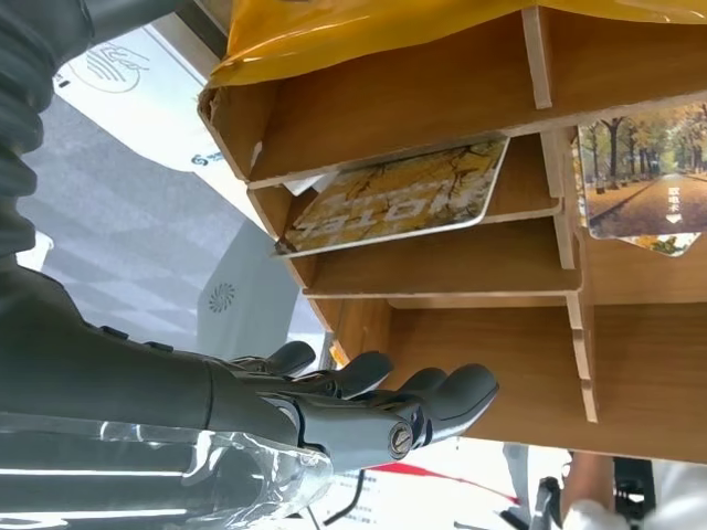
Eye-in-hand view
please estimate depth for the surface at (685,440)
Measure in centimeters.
approximately 15.7 centimetres
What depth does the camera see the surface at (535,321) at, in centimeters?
approximately 19.9 centimetres
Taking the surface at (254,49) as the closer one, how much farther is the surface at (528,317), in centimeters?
approximately 6.4 centimetres
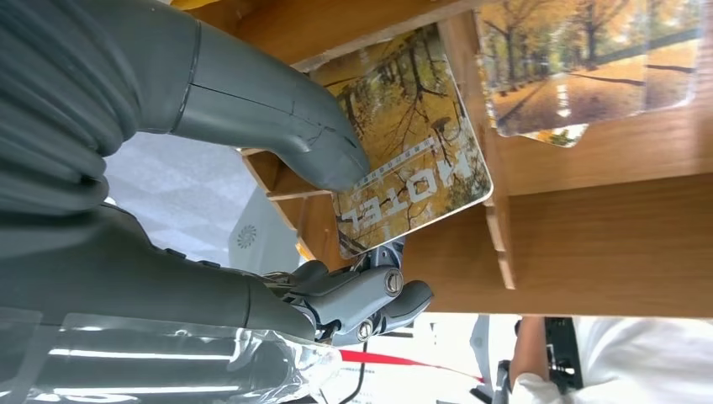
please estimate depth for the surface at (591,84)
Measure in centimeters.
approximately 13.1 centimetres
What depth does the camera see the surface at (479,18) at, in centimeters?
approximately 12.5 centimetres
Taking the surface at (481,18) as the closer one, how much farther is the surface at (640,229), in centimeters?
approximately 2.2 centimetres
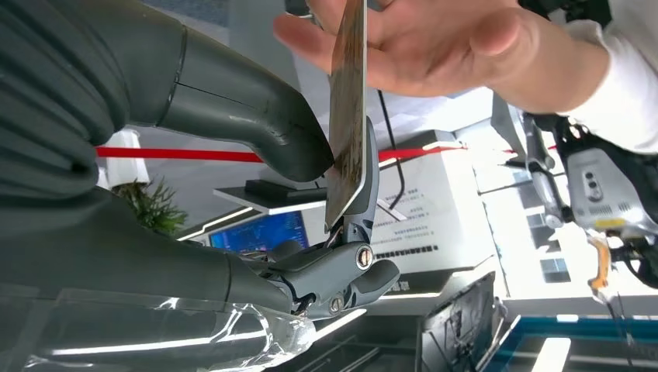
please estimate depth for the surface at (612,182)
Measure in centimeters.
approximately 123.1 centimetres
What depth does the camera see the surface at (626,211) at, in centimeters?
approximately 120.1 centimetres
